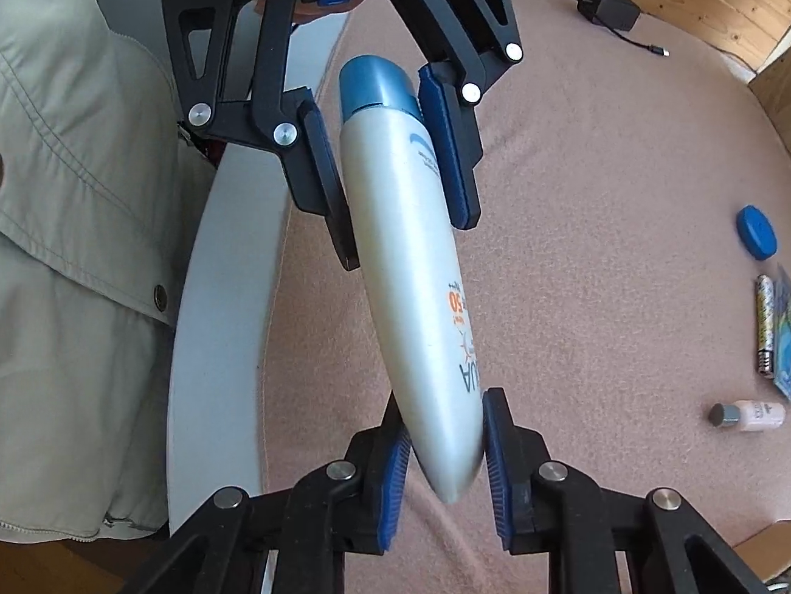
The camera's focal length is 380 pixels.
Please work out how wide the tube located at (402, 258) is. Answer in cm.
The tube located at (402, 258): about 2.4 centimeters.
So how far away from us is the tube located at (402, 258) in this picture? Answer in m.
It's roughly 0.086 meters from the lens.
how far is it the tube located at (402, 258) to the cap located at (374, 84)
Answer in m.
Best guess: 0.048 meters.
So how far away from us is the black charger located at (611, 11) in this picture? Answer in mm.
Roughly 303 millimeters.
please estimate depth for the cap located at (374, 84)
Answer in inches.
Approximately 3.4 inches.
